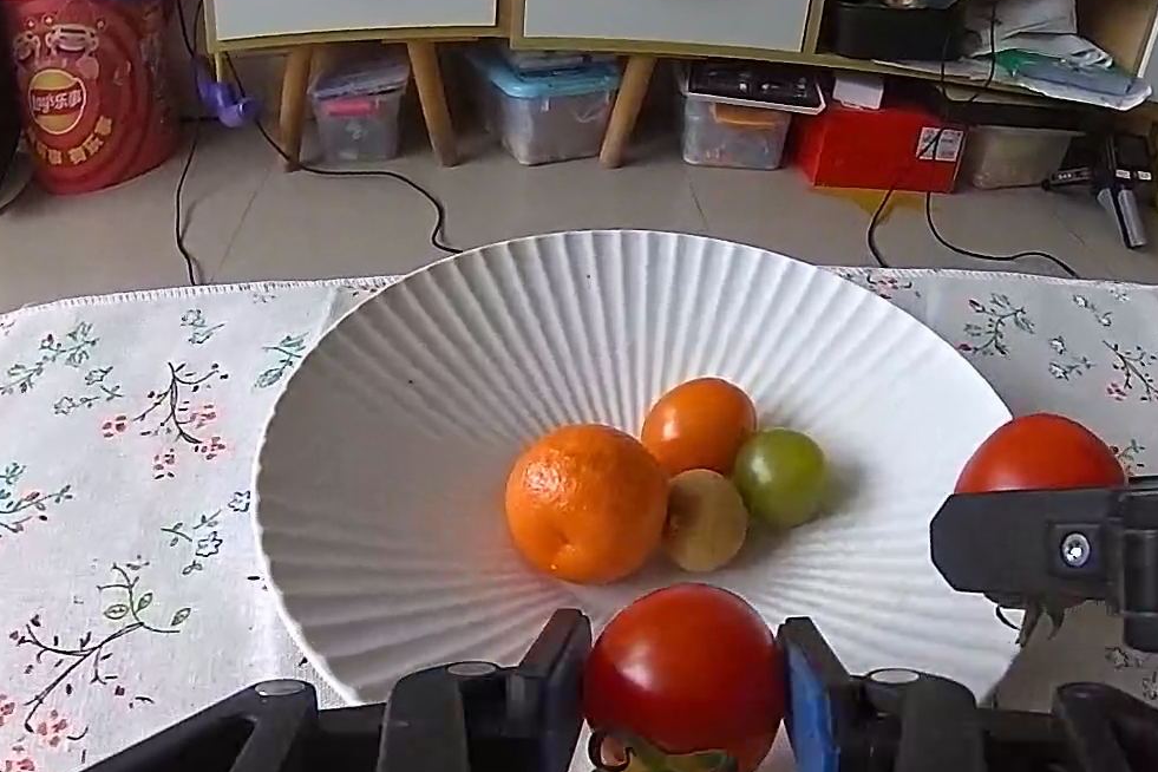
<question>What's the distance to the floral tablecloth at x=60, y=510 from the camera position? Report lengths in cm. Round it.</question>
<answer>Depth: 23 cm.</answer>
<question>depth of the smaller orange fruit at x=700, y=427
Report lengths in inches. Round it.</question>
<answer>Roughly 10 in.</answer>
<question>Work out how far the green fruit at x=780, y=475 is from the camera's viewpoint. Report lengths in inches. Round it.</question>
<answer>The depth is 9 in.</answer>
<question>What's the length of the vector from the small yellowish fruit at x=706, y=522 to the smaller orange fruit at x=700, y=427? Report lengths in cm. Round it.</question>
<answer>It's about 3 cm.</answer>
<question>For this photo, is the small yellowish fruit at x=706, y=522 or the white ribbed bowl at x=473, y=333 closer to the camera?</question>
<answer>The small yellowish fruit is closest.</answer>
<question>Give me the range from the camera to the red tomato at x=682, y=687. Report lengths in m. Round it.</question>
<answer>Looks like 0.13 m.</answer>
